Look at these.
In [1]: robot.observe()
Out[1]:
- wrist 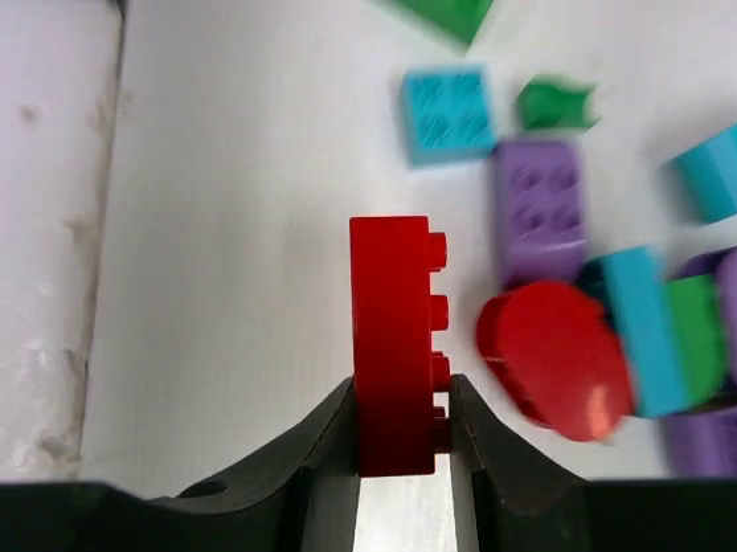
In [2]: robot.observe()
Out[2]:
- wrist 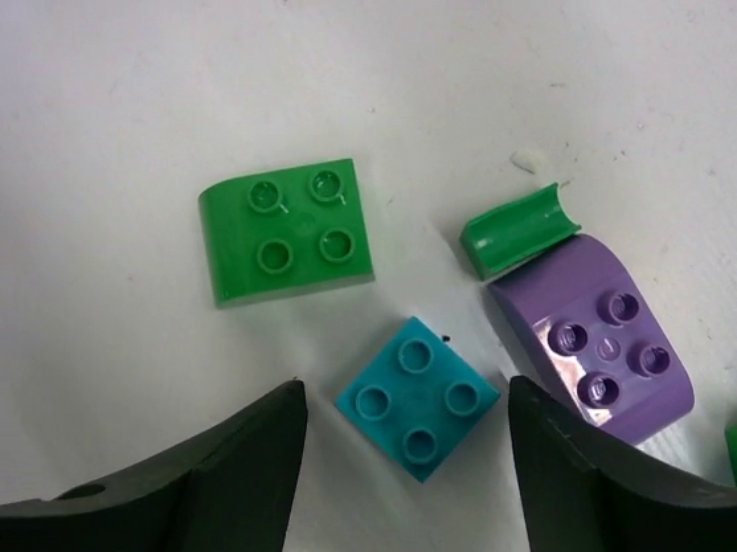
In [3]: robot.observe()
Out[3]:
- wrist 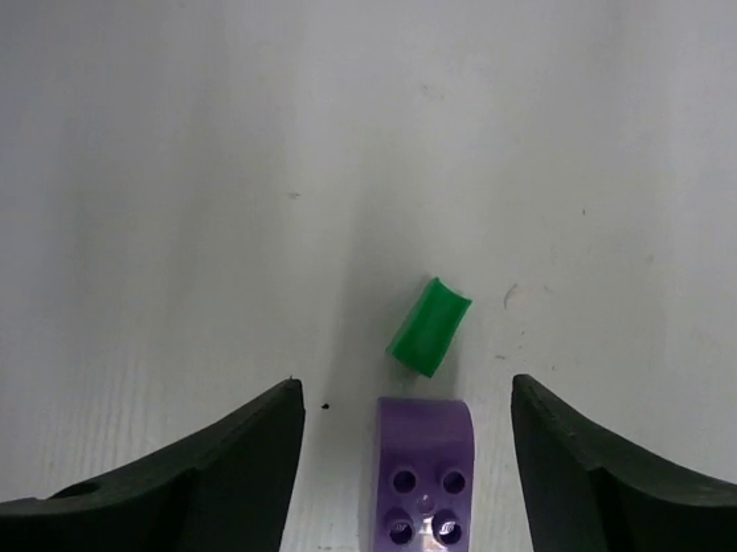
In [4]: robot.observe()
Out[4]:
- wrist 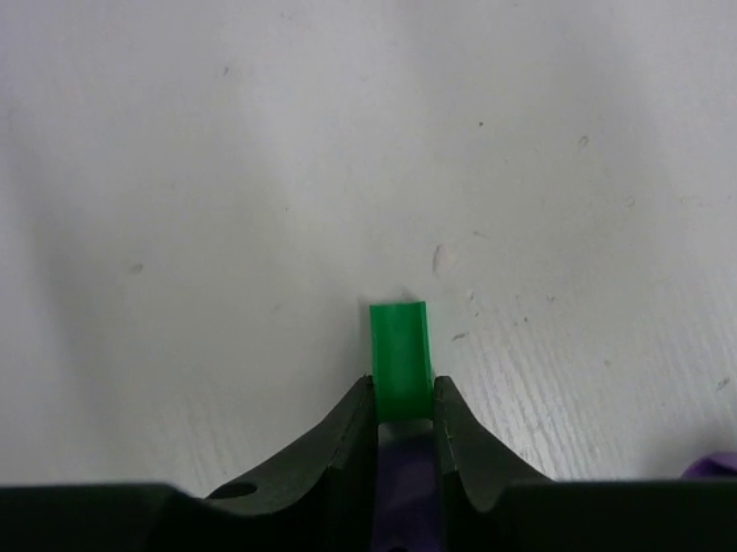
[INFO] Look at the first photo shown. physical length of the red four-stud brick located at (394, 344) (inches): 2
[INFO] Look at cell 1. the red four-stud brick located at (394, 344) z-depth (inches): 5
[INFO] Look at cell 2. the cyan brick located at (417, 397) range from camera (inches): 5
